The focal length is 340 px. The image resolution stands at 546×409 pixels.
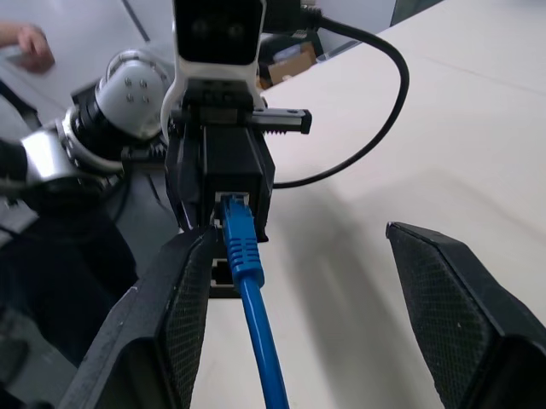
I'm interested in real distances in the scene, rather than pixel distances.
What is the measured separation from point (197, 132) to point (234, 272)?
80mm

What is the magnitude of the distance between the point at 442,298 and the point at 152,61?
0.759ft

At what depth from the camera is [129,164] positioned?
0.18 meters

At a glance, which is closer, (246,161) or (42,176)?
(246,161)

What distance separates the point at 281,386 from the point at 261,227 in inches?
2.69

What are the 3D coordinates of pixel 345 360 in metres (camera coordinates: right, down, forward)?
(0.044, 0.090, 0.193)

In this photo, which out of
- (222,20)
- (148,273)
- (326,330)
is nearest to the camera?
(148,273)

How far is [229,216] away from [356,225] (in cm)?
17.8

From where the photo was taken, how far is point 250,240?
4.26 inches

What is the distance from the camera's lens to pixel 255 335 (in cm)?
8.5

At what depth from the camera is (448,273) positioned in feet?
0.23

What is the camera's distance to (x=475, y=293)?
6.3cm

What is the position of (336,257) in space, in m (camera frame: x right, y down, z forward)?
(0.051, 0.040, 0.256)

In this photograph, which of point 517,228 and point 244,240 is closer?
point 244,240

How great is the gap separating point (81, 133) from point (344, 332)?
0.25 metres

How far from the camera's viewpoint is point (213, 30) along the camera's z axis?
146 mm

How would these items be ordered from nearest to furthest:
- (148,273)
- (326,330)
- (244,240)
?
1. (148,273)
2. (244,240)
3. (326,330)

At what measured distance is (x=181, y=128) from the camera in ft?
0.52

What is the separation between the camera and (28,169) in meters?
0.27

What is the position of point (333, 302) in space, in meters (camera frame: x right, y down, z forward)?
(0.043, 0.066, 0.227)

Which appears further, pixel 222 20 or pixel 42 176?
pixel 42 176

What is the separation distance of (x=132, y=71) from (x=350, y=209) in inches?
7.78

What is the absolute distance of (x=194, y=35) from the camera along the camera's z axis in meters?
0.15
